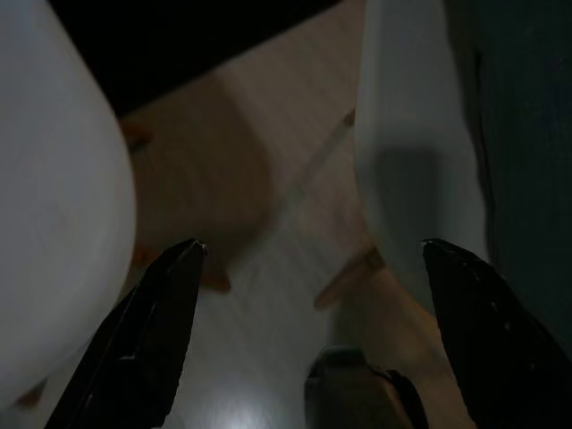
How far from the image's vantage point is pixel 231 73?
83.7 centimetres

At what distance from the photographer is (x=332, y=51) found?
2.739 feet

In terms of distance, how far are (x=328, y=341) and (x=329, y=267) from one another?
0.401 feet

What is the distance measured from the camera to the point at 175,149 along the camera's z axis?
2.641ft

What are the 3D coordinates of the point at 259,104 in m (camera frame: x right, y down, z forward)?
(-0.065, -0.241, 0.799)

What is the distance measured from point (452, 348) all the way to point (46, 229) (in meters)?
0.252

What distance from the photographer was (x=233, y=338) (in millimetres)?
590

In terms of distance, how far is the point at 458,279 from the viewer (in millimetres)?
90

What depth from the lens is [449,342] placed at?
0.095 metres

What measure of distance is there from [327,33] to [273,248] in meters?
0.541

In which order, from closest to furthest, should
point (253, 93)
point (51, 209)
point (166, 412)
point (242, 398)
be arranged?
point (166, 412) < point (51, 209) < point (242, 398) < point (253, 93)

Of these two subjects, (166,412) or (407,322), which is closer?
(166,412)

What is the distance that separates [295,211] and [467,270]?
0.588 meters

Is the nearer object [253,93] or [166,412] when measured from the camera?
[166,412]

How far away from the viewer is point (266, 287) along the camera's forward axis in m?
0.618

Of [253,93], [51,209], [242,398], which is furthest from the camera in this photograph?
[253,93]

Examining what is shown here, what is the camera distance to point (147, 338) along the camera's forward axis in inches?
2.84

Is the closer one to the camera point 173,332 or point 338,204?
point 173,332

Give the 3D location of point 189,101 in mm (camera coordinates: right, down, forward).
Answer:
(-229, -257, 833)

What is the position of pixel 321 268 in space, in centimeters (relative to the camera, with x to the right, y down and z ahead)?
(5.5, 9.5, 63.1)

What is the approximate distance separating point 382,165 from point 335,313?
0.426 meters

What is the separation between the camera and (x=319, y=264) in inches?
24.93

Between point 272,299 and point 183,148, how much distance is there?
0.401m
